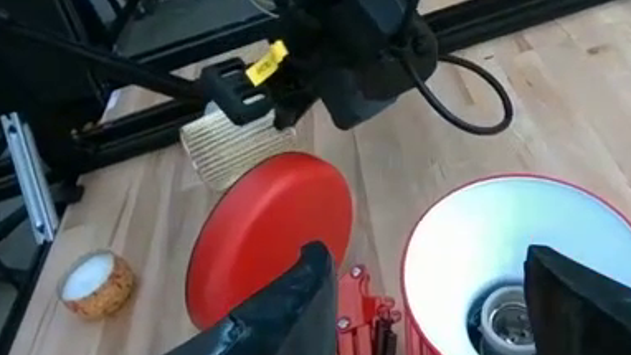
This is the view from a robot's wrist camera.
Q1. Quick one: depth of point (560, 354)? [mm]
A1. Approximately 83 mm.

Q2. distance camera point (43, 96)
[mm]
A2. Approximately 693 mm.

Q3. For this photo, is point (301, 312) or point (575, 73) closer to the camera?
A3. Point (301, 312).

